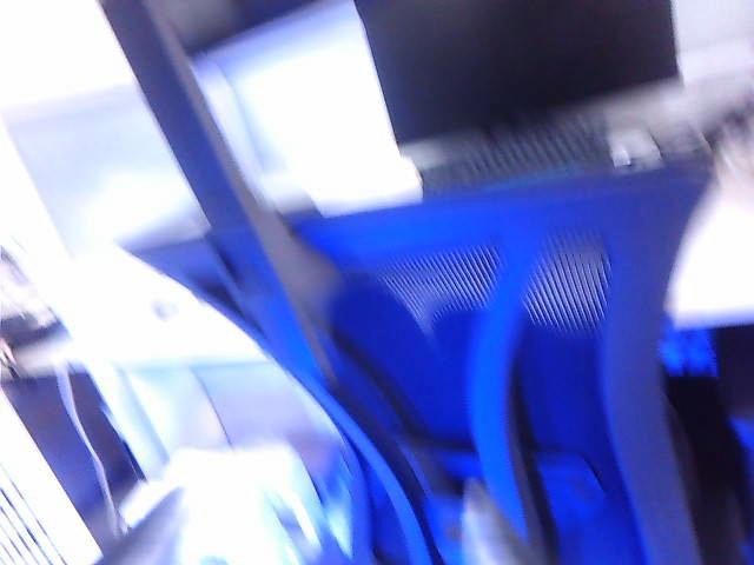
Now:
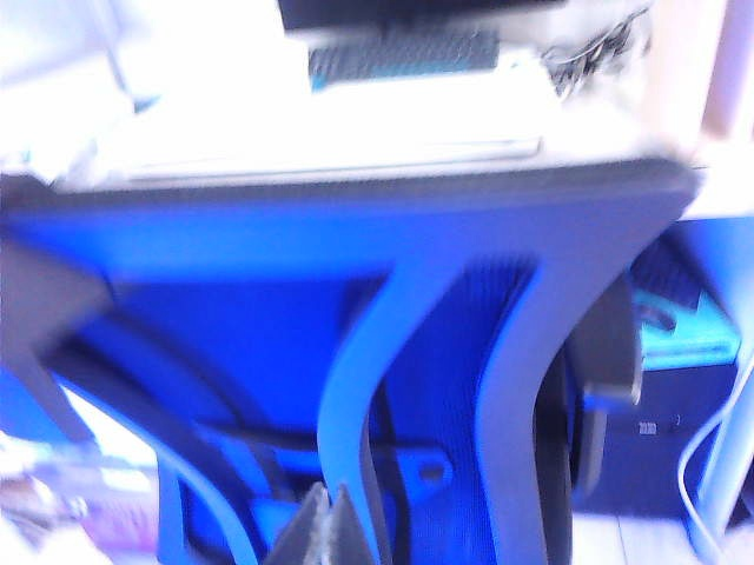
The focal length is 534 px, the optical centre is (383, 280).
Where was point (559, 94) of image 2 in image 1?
hidden
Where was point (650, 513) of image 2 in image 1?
out of view
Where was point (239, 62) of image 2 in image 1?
[358, 181]
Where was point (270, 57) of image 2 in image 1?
[385, 173]
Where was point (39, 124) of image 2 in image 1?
hidden
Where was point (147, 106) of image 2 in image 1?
hidden
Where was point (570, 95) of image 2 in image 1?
hidden
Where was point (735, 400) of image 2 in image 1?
out of view
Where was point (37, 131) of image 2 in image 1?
hidden
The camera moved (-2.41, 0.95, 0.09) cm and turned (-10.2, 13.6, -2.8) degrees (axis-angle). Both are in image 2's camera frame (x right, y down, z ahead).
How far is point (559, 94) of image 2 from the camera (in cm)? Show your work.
Match in image 1: hidden, so can't triangulate
Estimated depth ≈ 100.6 cm
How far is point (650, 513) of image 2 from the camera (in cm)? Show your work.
Match in image 1: out of view, so can't triangulate
Estimated depth ≈ 96.4 cm
